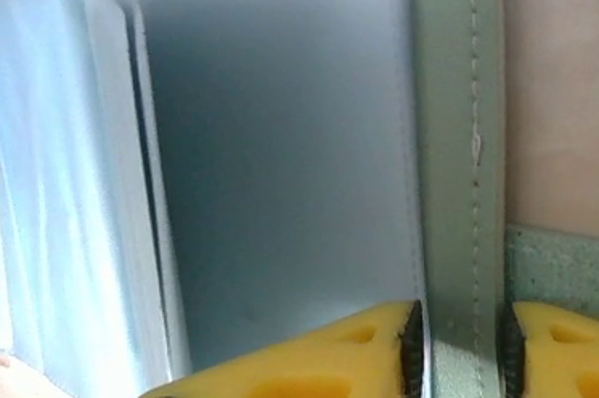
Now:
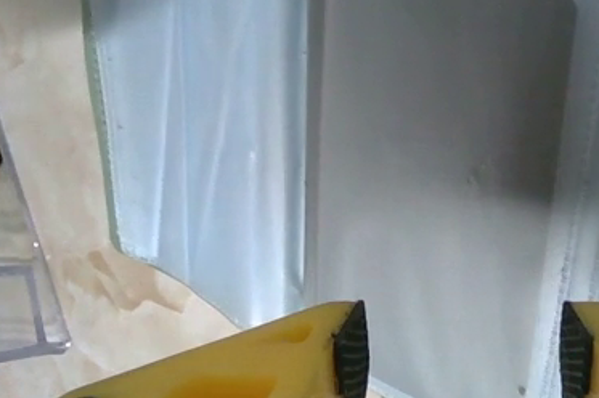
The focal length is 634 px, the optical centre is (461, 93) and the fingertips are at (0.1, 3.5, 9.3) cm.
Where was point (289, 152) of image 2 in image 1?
[108, 211]
